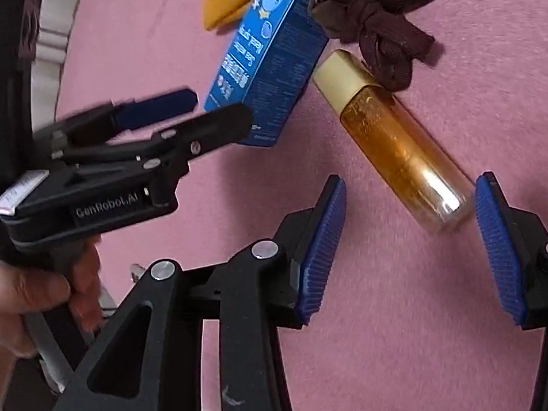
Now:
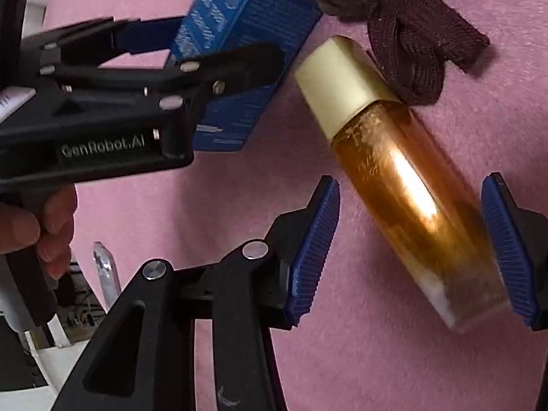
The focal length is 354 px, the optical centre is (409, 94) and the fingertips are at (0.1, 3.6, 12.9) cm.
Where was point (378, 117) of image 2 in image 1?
[368, 95]
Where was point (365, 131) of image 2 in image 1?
[361, 104]
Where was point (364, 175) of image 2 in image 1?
[362, 133]
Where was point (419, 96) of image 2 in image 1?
[397, 84]
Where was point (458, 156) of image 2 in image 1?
[427, 121]
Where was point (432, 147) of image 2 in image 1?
[409, 117]
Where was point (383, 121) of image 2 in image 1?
[372, 97]
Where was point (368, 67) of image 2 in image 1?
[360, 68]
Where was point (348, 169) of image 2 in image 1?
[352, 132]
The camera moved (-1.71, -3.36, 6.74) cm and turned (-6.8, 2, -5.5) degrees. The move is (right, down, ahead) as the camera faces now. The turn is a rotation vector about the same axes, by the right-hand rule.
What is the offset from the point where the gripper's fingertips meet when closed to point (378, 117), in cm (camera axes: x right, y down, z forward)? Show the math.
Same point in image 1: (368, 95)
Lens distortion: small
With the camera's turn undone = (368, 95) rotated by (6.8, -2, 5.5) degrees = (357, 48)
Shift in y = 48 - 117 = -69 px
Pixels from centre = 48 - 94 = -46 px
Depth = (focal length * move down - pixels from centre * move ahead) / shift = (354 * (-3.36) - (-46) * 6.74) / (-69) = (-1189.44 - (-310.04)) / (-69) = -879.4 / (-69) = 12.7 cm
Right of the camera = (x - centre x) * depth / focal length = (378 - 409) * 12.7 / 354 = -1.1 cm
Down from the camera = (y - centre y) * depth / focal length = (117 - 94) * 12.7 / 354 = 0.8 cm
Offset = (right, down, depth) - fingertips = (-1.1, 0.8, 12.7) - (0.1, 3.6, 12.9) = (-1.2, -2.8, -0.2) cm
Is that point where the fingertips would close? no
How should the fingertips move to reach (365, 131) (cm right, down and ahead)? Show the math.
Same point in image 1: (361, 104)
Lens distortion: small
With the camera's turn undone = (361, 104) rotated by (6.8, -2, 5.5) degrees = (349, 57)
Shift in y = 57 - 131 = -74 px
Pixels from centre = 57 - 94 = -37 px
Depth = (focal length * move down - pixels from centre * move ahead) / shift = (354 * (-3.36) - (-37) * 6.74) / (-74) = (-1189.44 - (-249.38)) / (-74) = -940.06 / (-74) = 12.7 cm
Right of the camera = (x - centre x) * depth / focal length = (365 - 409) * 12.7 / 354 = -1.6 cm
Down from the camera = (y - centre y) * depth / focal length = (131 - 94) * 12.7 / 354 = 1.3 cm
Offset = (right, down, depth) - fingertips = (-1.6, 1.3, 12.7) - (0.1, 3.6, 12.9) = (-1.7, -2.3, -0.2) cm
Is that point where the fingertips would close? no
